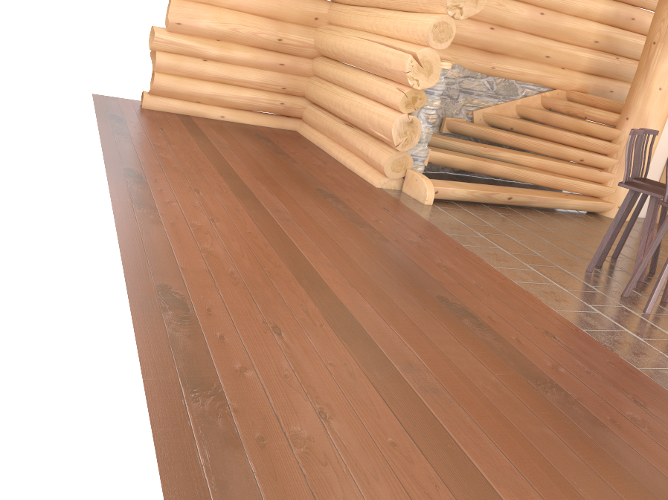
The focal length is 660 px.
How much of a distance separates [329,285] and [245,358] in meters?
1.26

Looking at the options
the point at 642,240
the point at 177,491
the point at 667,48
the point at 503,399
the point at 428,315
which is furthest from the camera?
the point at 667,48

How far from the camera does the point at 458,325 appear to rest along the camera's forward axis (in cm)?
428

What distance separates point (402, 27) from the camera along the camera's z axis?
754cm

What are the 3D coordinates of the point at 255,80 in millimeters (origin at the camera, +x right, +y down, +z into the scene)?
(-1161, -2507, 9732)

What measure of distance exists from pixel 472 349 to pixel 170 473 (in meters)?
2.12

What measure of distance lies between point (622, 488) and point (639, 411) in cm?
85

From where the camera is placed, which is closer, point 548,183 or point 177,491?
point 177,491

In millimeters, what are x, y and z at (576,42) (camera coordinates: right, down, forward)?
(3413, -2917, 9266)

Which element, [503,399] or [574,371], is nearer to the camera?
[503,399]

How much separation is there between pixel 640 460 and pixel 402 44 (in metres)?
5.49

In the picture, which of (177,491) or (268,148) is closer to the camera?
(177,491)

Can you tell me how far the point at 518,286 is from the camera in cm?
526

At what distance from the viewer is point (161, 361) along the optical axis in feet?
10.3

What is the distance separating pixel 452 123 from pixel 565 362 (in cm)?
539

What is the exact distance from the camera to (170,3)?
894 centimetres

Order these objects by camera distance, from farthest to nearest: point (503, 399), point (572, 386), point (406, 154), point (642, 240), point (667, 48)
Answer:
point (667, 48), point (406, 154), point (642, 240), point (572, 386), point (503, 399)

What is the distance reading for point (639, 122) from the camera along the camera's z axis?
8.44 metres

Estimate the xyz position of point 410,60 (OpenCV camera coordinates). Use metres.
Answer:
(0.82, -2.04, 7.10)

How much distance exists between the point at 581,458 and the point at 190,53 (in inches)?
311

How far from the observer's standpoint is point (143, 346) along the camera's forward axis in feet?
10.6

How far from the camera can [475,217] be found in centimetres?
721

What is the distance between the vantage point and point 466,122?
353 inches
